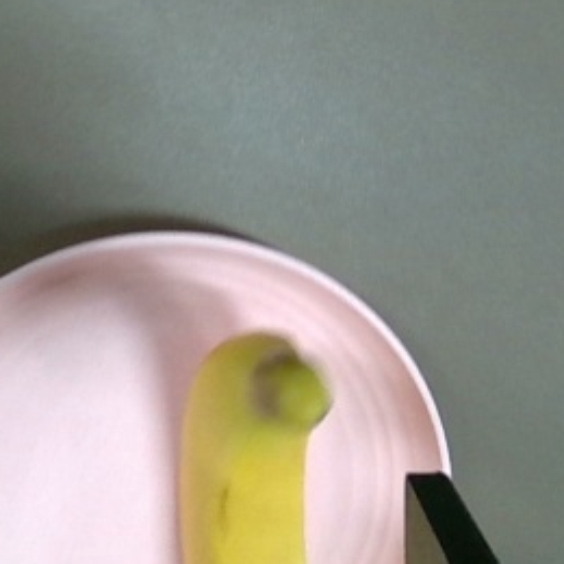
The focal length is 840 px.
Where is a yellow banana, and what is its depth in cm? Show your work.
Position in the image: (254, 536)
Edge pixels: (182, 519), (307, 522)
Size in pixels = sqrt((307 - 182)^2 + (522 - 519)^2) = 125 px
True size: about 3.7 cm
Depth = focal length * true size / size in pixels = 840 * 3.7 / 125 = 24.9 cm
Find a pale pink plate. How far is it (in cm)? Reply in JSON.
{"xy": [35, 471], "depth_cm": 27.7}
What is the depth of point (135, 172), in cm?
27.6
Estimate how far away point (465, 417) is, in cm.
30.6
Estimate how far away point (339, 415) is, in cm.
28.8
